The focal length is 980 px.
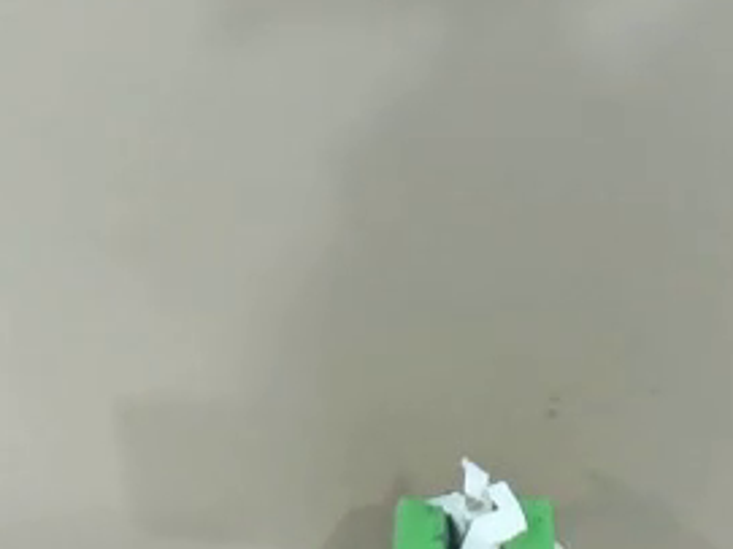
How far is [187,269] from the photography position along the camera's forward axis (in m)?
0.165

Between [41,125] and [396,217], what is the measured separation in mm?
63

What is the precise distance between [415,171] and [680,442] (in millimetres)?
64

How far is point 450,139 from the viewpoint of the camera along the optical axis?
0.498 ft

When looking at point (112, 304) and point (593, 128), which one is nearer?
point (593, 128)

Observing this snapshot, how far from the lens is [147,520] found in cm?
18.1

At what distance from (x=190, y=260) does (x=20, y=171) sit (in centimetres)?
3.5

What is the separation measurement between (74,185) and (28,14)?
0.030m

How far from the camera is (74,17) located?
156mm

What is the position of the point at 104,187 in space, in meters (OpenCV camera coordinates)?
(-0.045, -0.015, 0.163)

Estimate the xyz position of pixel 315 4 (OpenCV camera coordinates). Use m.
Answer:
(-0.009, -0.042, 0.149)

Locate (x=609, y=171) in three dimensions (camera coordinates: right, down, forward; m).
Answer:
(0.038, -0.016, 0.149)

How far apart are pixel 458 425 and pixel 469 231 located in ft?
0.112

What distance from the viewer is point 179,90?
15.6 cm

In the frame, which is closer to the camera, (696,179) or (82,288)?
(696,179)

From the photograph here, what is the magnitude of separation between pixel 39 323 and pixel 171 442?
0.032 metres

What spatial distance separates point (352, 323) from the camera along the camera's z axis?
0.534ft

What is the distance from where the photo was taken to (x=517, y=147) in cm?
15.0

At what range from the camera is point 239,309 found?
6.51 inches

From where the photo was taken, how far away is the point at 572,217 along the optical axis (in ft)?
0.499

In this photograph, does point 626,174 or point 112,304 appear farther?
point 112,304
